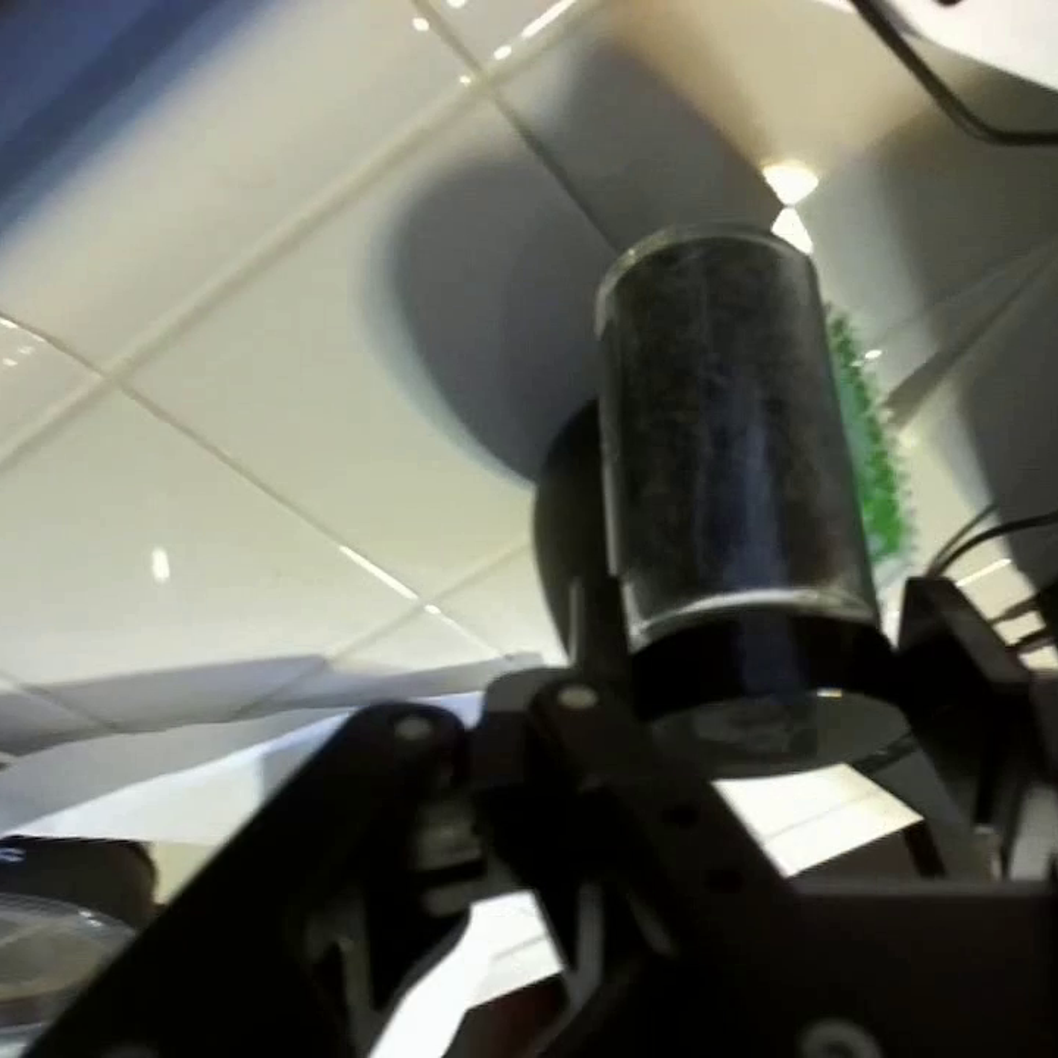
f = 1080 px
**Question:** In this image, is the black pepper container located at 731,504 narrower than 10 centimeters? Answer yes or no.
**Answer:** yes

